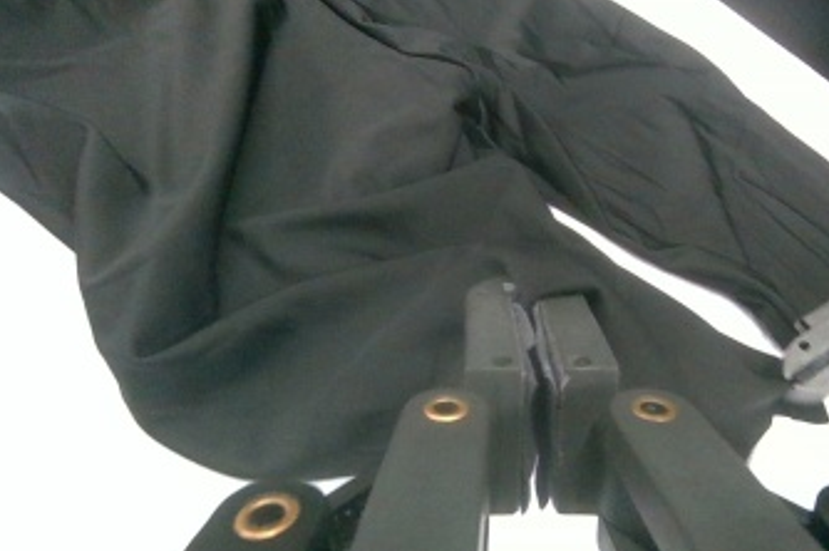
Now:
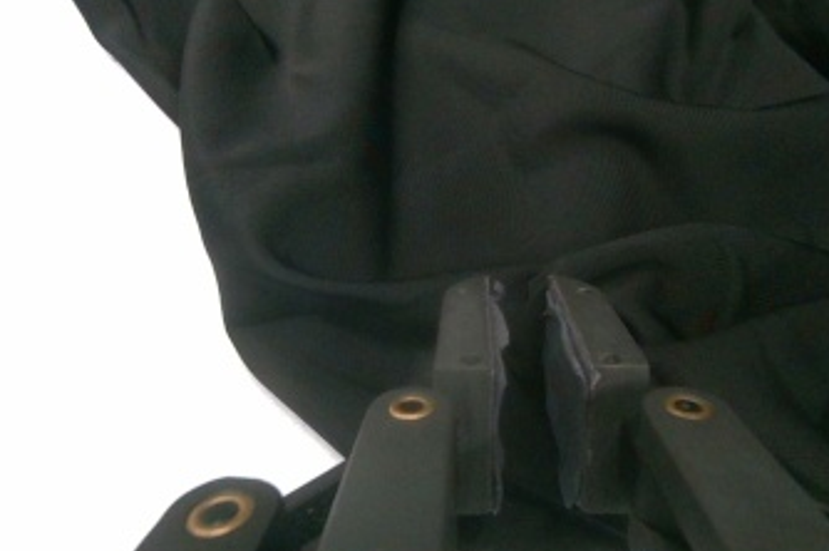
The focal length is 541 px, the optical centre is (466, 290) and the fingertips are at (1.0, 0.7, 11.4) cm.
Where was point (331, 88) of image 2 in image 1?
[187, 214]
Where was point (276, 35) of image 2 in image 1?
[140, 171]
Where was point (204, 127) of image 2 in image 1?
[89, 252]
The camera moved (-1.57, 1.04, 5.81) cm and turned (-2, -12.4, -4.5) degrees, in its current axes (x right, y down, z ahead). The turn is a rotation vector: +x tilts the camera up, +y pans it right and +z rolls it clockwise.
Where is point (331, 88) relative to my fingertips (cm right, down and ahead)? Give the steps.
Match in image 1: (187, 214)
Lens distortion: small
Corrected for the turn = (187, 214) rotated by (2, 12.4, 4.5) degrees = (328, 186)
Parallax in y = 186 - 88 = 98 px
Pixels from centre = 186 - 290 = -104 px
Depth = (focal length × move down - pixels from centre × move ahead) / parallax = (541 × 1.04 - (-104) × 5.81) / 98 = (562.64 - (-604.24)) / 98 = 1166.88 / 98 = 11.9 cm
Right of the camera = (x - centre x) × depth / focal length = (331 - 466) × 11.9 / 541 = -3.0 cm
Down from the camera = (y - centre y) × depth / focal length = (88 - 290) × 11.9 / 541 = -4.4 cm
Offset = (right, down, depth) - fingertips = (-3.0, -4.4, 11.9) - (1.0, 0.7, 11.4) = (-4.0, -5.1, 0.5) cm
Is that point where the fingertips would close? no
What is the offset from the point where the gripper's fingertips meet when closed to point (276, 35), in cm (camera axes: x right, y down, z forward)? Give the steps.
Match in image 1: (140, 171)
Lens distortion: small
Corrected for the turn = (140, 171) rotated by (2, 12.4, 4.5) degrees = (291, 145)
Parallax in y = 145 - 35 = 110 px
Pixels from centre = 145 - 290 = -145 px
Depth = (focal length × move down - pixels from centre × move ahead) / parallax = (541 × 1.04 - (-145) × 5.81) / 110 = (562.64 - (-842.45)) / 110 = 1405.09 / 110 = 12.8 cm
Right of the camera = (x - centre x) × depth / focal length = (276 - 466) × 12.8 / 541 = -4.5 cm
Down from the camera = (y - centre y) × depth / focal length = (35 - 290) × 12.8 / 541 = -6.0 cm
Offset = (right, down, depth) - fingertips = (-4.5, -6.0, 12.8) - (1.0, 0.7, 11.4) = (-5.5, -6.7, 1.4) cm
Is that point where the fingertips would close? no
